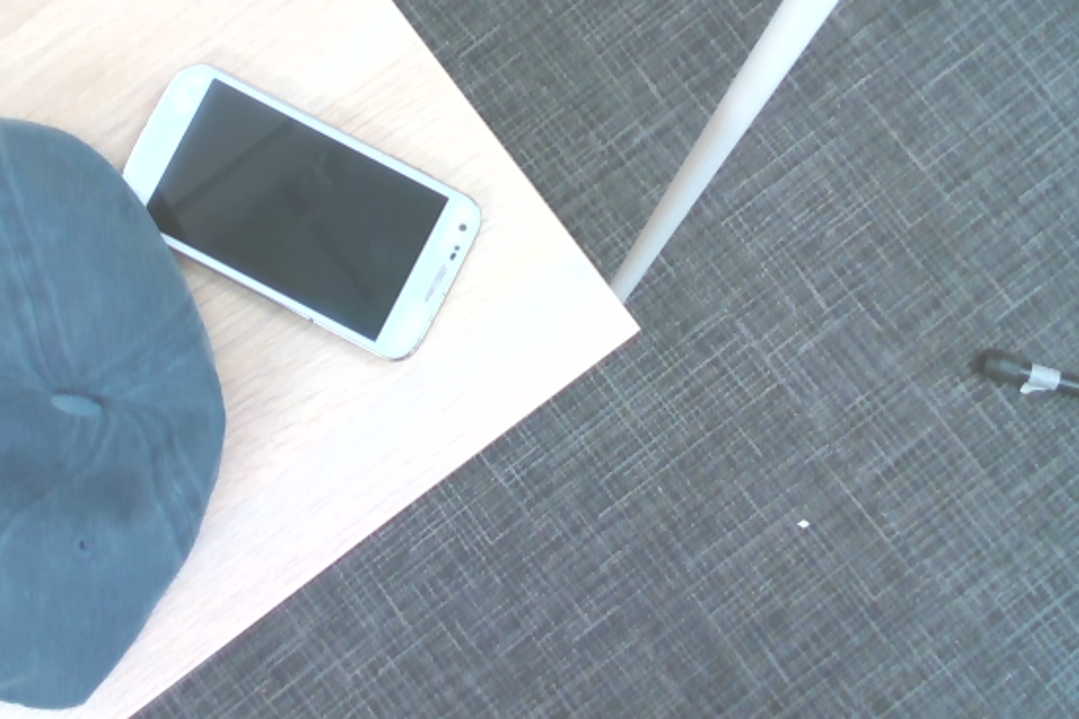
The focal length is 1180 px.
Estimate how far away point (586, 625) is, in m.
1.228
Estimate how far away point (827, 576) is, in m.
1.224
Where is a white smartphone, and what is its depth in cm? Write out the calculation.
Position in the image: (306, 210)
Edge pixels: (143, 131), (450, 290)
Span in the image = sqrt((450 - 143)^2 + (290 - 131)^2) = 346 px
Actual span: about 12.7 cm
Distance = focal length * actual span / span in the image = 1180 * 12.7 / 346 = 43.3 cm
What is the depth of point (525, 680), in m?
1.227
